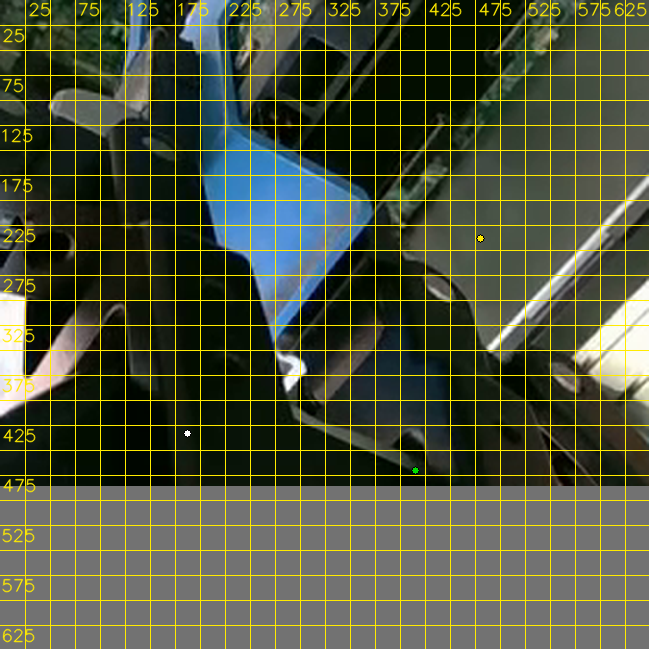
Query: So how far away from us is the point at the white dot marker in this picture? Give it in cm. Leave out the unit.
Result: 7.4
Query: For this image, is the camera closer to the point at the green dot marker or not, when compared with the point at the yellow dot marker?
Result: yes
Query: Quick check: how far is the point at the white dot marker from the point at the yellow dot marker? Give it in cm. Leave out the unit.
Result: 38.2
